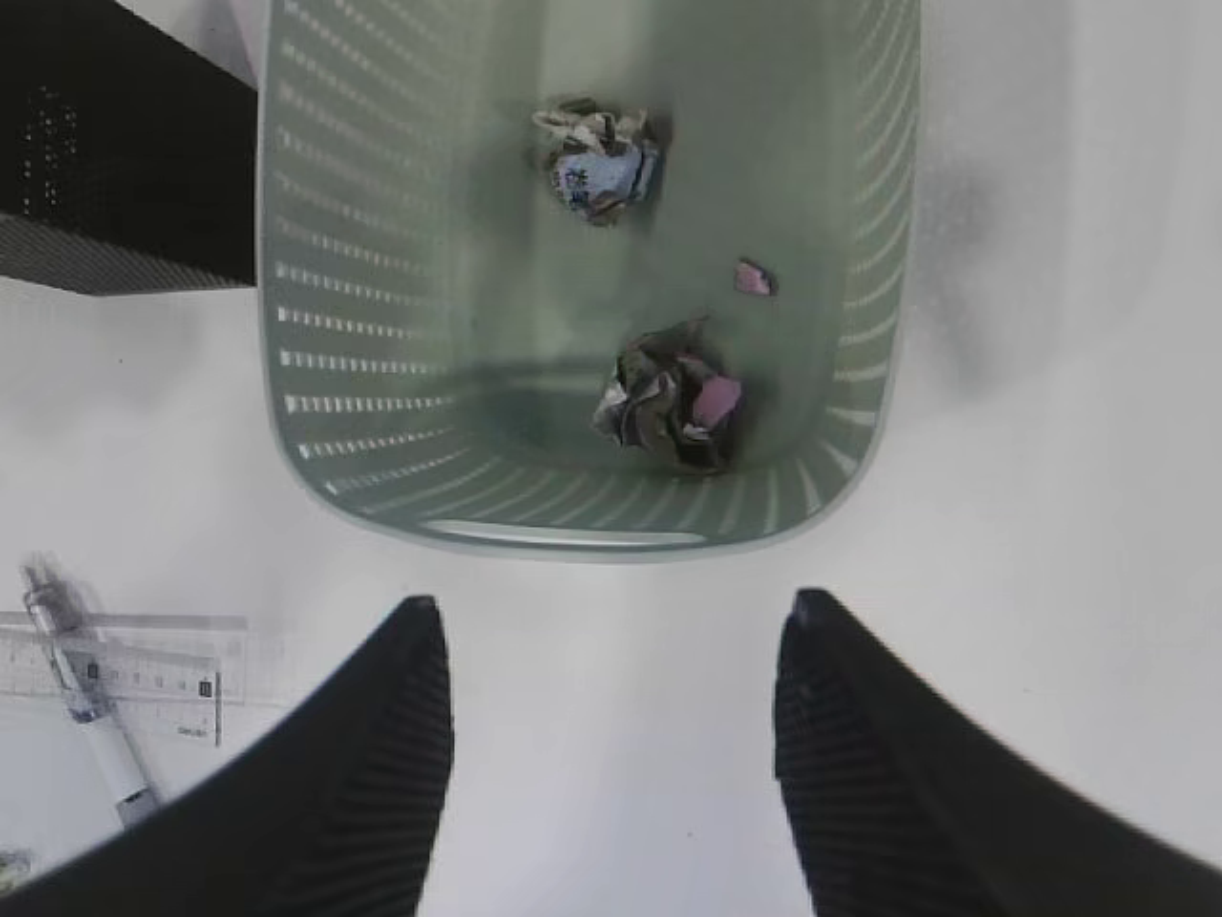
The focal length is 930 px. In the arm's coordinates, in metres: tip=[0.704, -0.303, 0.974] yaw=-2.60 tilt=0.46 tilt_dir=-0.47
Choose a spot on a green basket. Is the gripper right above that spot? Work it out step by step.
Green basket: pixel (447, 316)
Spot straight below the gripper: (715, 505)
Gap right in the image ≈ -0.096 m
Gap up in the image ≈ 0.053 m
Image right, in the arm's axes = (cos(yaw), sin(yaw)) = (cos(-2.60), sin(-2.60)) = (-0.857, -0.516)
Image up, in the arm's axes = (-sin(yaw), cos(yaw)) = (0.516, -0.857)
Move = gap right × image right + gap up × image up = -0.096 × (-0.857, -0.516) + 0.053 × (0.516, -0.857) = (0.110, 0.004) m
Target = tip + move = (0.704, -0.303) + (0.110, 0.004) = (0.814, -0.299) m
Distance to move = √(0.110² + 0.004²) = 0.110 m
Lined up (within 0.02 m)? 0.110 ≥ 0.02, so no
